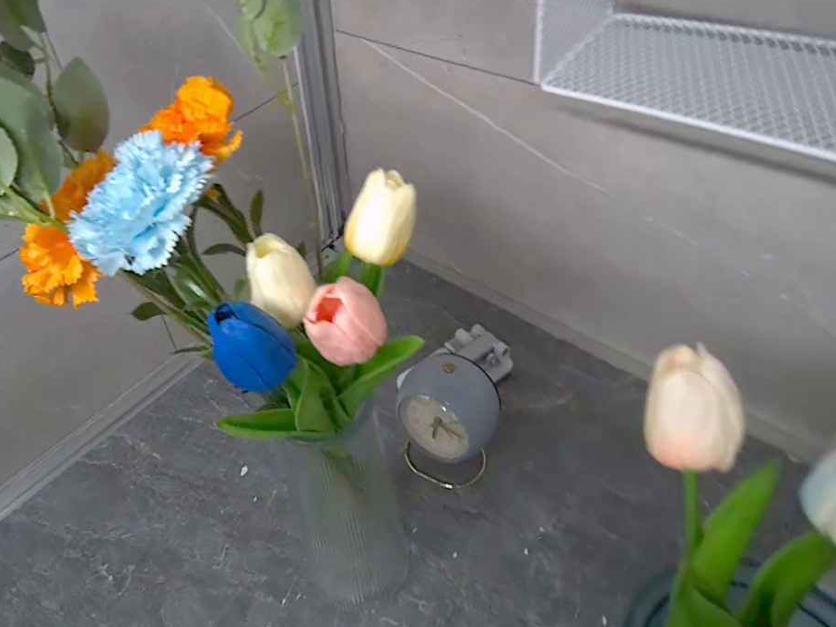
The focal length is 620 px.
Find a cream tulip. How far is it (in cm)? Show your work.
Pixel: (694, 422)
Edge pixels: (694, 349), (694, 471)
Size in the image = 471 - 349 = 122 px
True size ≈ 4.3 cm
Distance from the camera = focal length · true size / size in the image = 620 · 4.3 / 122 = 21.9 cm
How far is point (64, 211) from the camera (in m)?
0.275
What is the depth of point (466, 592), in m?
0.496
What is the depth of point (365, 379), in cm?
33.0
